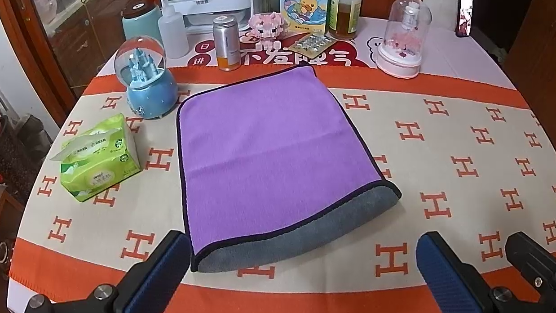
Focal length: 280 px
Ignoring the half of the frame that the green tissue pack is missing from, which half remains to look at, left or right? -> left
In OpenGL-style texture coordinates with v = 0 at the bottom of the image, which has the greater v, the green tissue pack or the snow globe? -> the snow globe
Suppose a half-photo thumbnail must exclude the green tissue pack. Which half, left or right, should it show? -> right
